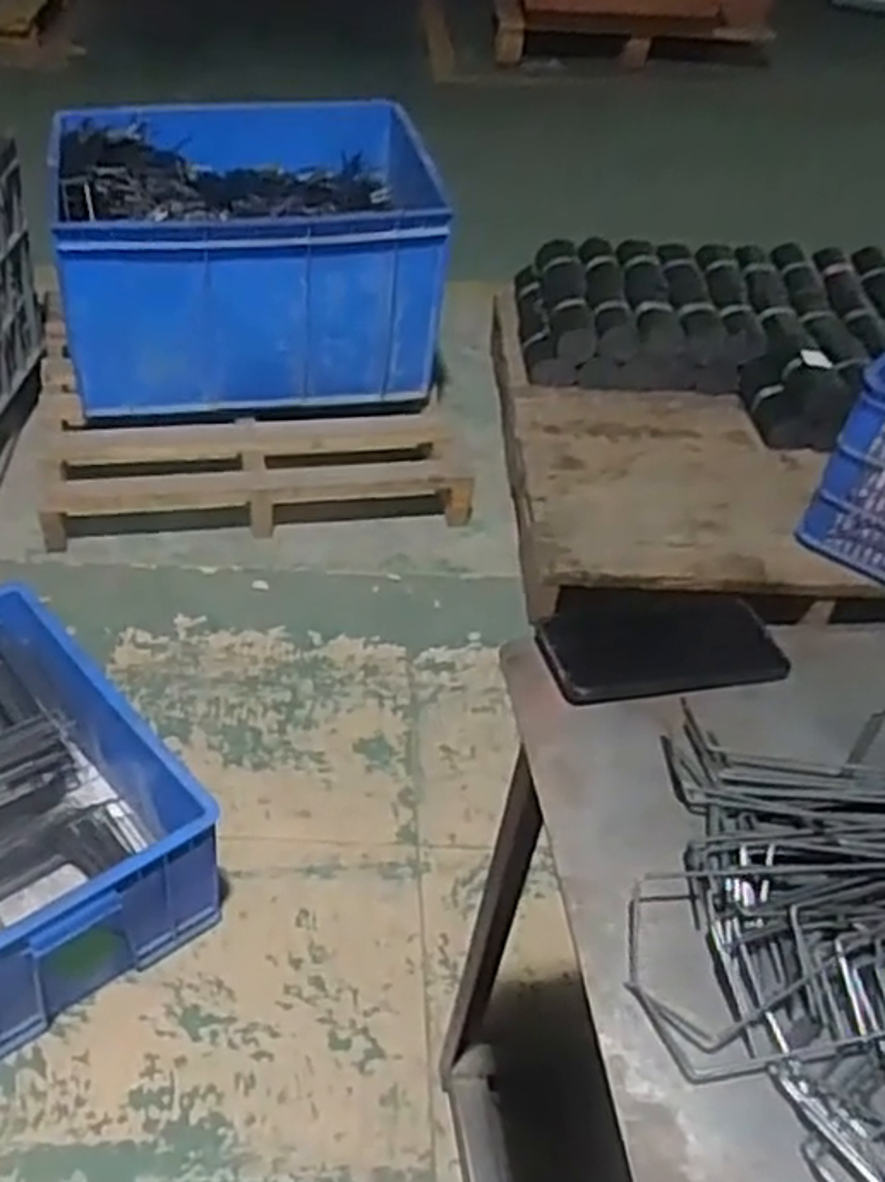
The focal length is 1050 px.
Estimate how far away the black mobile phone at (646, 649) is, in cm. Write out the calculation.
Opposite edges: (541, 654), (768, 629)
Actual size across the view ≈ 16.2 cm
Size in the image = √((768 − 541)² + (654 − 629)²) = 228 px
Distance = focal length × actual size ÷ size in the image = 1050 × 16.2 ÷ 228 = 74.6 cm
